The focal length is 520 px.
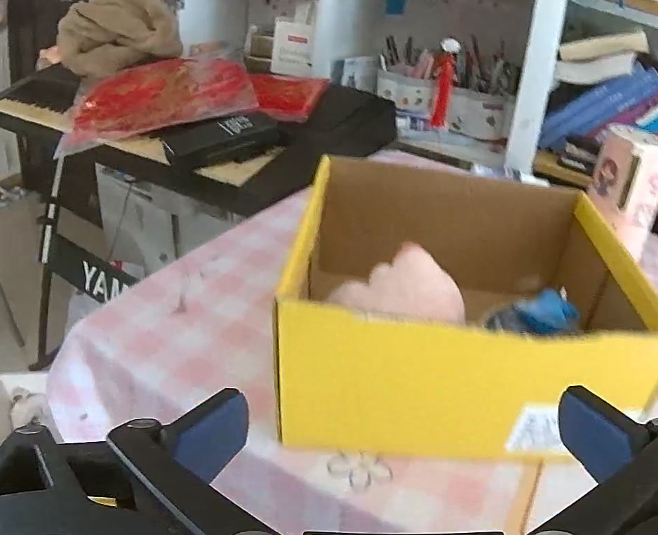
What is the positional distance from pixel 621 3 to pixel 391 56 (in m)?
0.500

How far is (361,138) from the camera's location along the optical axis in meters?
0.767

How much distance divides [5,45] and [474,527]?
8.566ft

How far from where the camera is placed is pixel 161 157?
69.3cm

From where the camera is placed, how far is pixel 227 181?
642 millimetres

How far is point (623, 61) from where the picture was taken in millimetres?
613

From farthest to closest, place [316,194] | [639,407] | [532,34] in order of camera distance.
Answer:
[532,34]
[316,194]
[639,407]

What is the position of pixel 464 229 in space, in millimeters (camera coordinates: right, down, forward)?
(121, -34, 449)

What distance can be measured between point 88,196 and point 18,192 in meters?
0.646

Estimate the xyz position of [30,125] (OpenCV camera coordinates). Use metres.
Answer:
(-0.603, -0.275, 0.872)

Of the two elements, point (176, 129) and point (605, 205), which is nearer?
point (605, 205)

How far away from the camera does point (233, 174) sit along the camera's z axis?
0.654 meters

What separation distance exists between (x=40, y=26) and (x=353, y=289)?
83.82 inches

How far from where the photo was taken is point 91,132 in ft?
2.483

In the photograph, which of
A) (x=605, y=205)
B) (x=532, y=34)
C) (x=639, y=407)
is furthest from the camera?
(x=532, y=34)

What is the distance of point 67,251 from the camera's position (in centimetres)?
120.3

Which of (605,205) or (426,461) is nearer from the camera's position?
(426,461)

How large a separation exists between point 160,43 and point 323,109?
479 mm

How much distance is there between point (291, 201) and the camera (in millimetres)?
614

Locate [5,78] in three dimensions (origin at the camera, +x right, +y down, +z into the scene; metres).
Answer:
(-1.589, -0.882, 1.996)

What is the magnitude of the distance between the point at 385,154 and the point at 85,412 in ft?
1.900

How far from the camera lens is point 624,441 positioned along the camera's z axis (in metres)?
0.090

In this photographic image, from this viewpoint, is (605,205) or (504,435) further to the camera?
(605,205)
